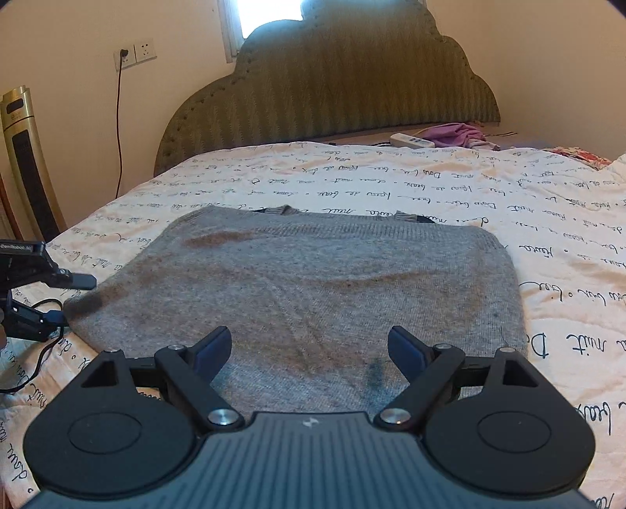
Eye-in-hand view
What is the direct line distance between point (x=317, y=170) and point (x=180, y=109) (cm)? Return JSON. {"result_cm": 72}
Point (x=221, y=20) and point (x=280, y=455): distance (cm)? Return JSON. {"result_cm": 134}
camera to point (x=187, y=108) distance pls
(Unit: cm) Return JSON. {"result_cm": 93}
